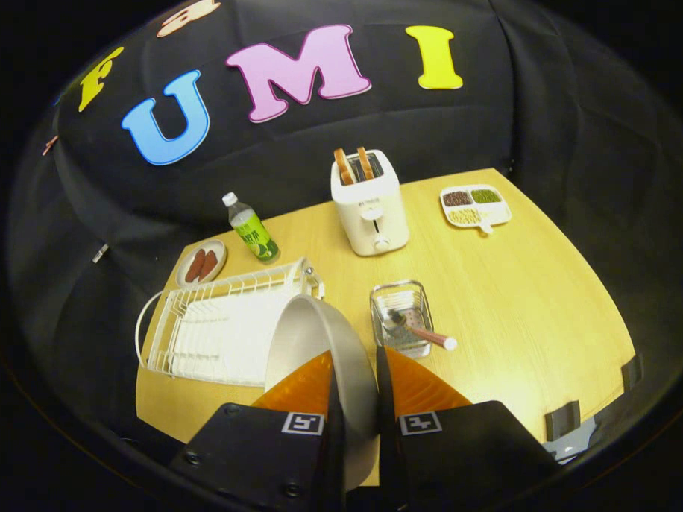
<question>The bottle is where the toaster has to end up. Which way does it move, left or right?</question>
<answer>left</answer>
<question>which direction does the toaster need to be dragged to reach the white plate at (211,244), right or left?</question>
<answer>left</answer>
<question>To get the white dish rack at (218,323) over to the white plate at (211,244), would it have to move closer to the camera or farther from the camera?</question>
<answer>farther</answer>
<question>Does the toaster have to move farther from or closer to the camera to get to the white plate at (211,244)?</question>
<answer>farther</answer>
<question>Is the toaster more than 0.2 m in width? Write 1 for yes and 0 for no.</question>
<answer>0</answer>
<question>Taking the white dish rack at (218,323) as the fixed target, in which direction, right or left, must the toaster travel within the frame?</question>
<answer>left</answer>
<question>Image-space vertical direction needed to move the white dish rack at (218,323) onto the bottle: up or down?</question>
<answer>up</answer>
